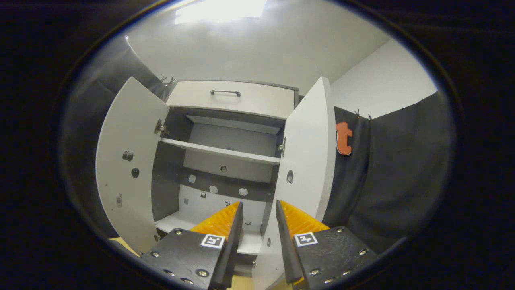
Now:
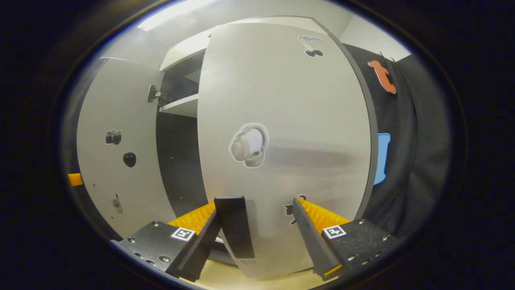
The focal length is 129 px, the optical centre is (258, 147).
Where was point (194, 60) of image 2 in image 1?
[194, 110]
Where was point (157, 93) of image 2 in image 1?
[161, 127]
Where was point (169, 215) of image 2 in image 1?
[150, 216]
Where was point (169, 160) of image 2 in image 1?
[157, 176]
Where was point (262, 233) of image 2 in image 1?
hidden
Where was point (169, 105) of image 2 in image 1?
[168, 140]
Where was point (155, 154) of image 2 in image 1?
[151, 172]
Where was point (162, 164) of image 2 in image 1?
[153, 179]
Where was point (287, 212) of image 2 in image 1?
hidden
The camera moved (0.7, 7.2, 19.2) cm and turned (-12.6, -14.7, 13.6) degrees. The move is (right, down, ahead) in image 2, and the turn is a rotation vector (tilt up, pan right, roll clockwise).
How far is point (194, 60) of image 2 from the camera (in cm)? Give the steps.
In image 1: (194, 110)
Lens distortion: too large to triangulate
Depth by eye ≈ 25.4 cm
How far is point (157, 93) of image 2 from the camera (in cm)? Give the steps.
In image 1: (161, 127)
Lens distortion: too large to triangulate
Depth by eye ≈ 25.1 cm
